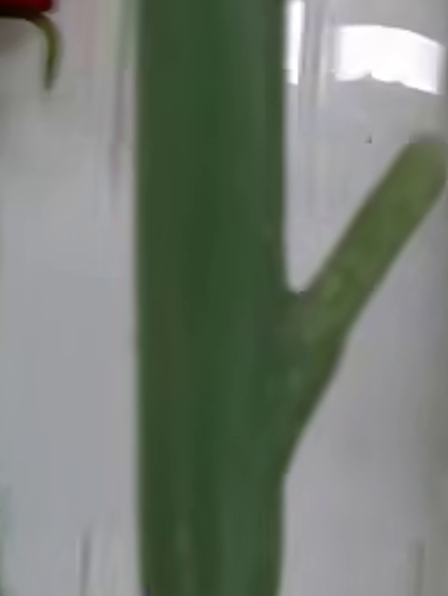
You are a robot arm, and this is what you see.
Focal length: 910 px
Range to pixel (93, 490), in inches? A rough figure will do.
11 in
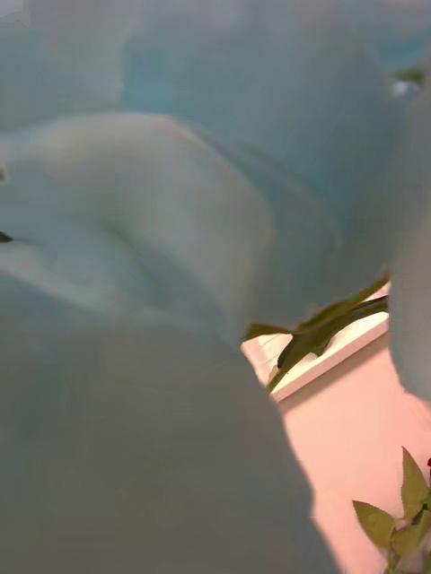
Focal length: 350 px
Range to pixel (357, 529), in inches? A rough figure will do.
15 in
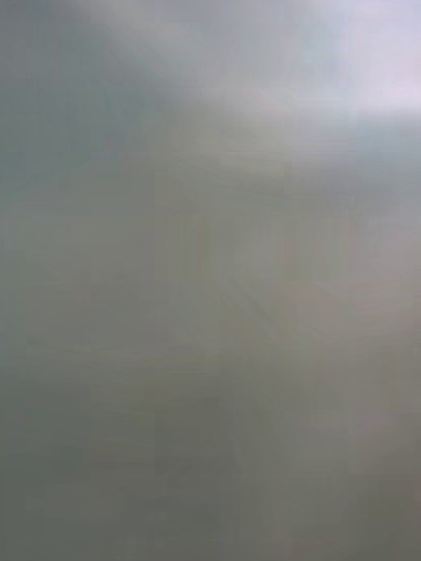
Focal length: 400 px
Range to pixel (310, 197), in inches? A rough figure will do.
7 in
